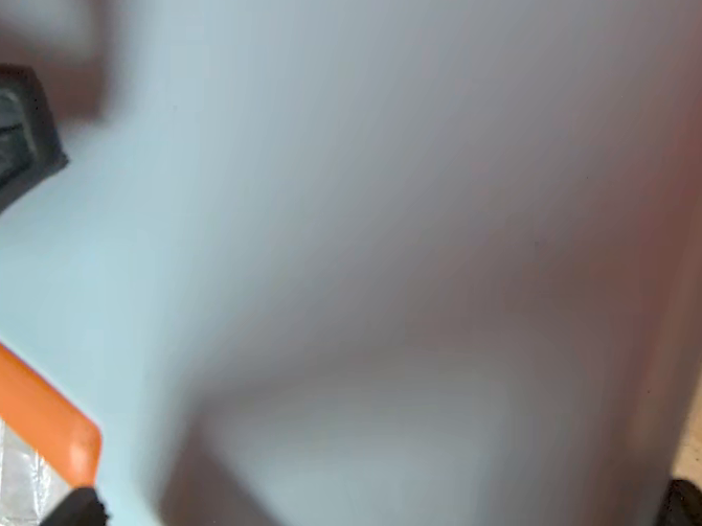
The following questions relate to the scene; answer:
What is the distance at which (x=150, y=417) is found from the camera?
0.117 m

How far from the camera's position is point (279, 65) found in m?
0.091

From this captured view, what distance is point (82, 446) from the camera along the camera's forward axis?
0.415 feet

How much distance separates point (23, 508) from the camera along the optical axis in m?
0.408

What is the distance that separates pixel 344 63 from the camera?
8.6cm

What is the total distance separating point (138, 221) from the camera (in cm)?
11.3

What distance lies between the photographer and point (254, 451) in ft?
0.350

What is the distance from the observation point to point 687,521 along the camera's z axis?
9.1 cm

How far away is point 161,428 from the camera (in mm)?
116
